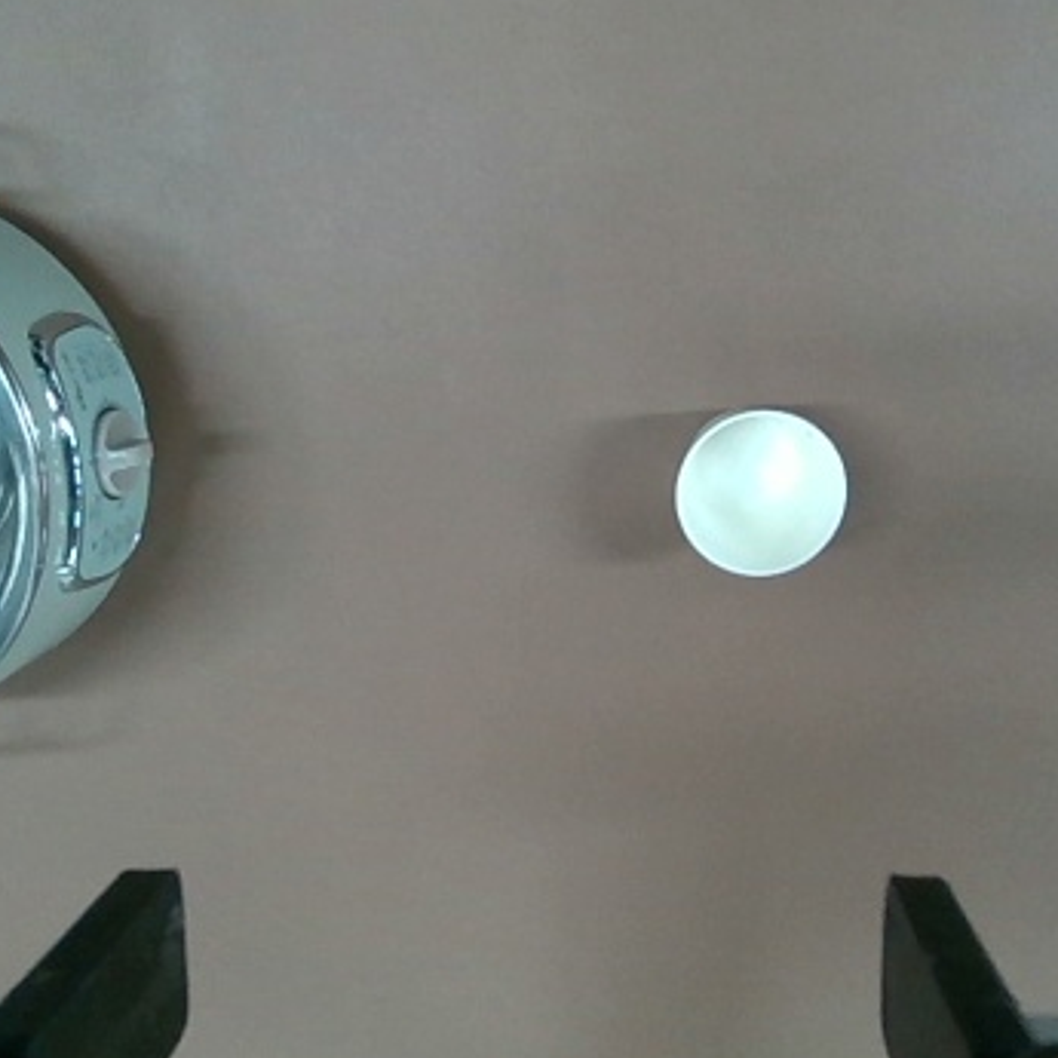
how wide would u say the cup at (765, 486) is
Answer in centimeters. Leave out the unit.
7.7
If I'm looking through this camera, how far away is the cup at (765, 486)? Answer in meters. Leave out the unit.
0.563
